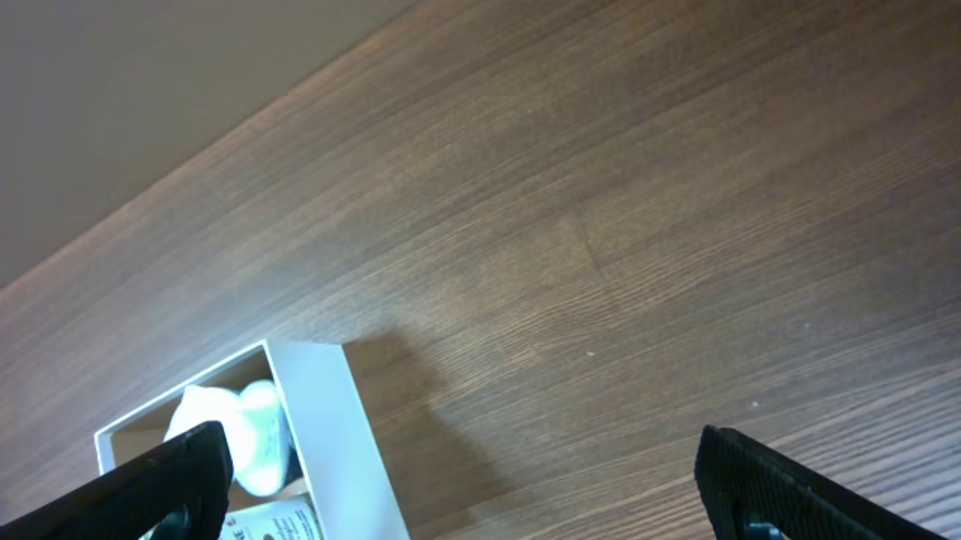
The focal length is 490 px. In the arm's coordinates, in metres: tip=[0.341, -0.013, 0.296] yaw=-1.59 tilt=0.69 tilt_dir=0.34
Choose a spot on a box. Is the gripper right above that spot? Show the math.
Box: pixel (346, 482)
Where the gripper would land: (588, 392)
Error right in the picture ≈ -0.178 m
Error up in the picture ≈ -0.066 m
Picture right, in the arm's axes = (cos(yaw), sin(yaw)) = (cos(-1.59), sin(-1.59)) = (-0.019, -1.000)
Picture up, in the arm's axes = (-sin(yaw), cos(yaw)) = (1.000, -0.019)
Move = error right * picture right + error up * picture up = -0.178 * (-0.019, -1.000) + (-0.066) * (1.000, -0.019) = (-0.063, 0.179) m
Target = tip + move = (0.341, -0.013) + (-0.063, 0.179) = (0.278, 0.166) m
Length of the move = sqrt((-0.063)^2 + 0.179^2) = 0.190 m
Lined up (within 0.02 m)? 0.190 >= 0.02, so no
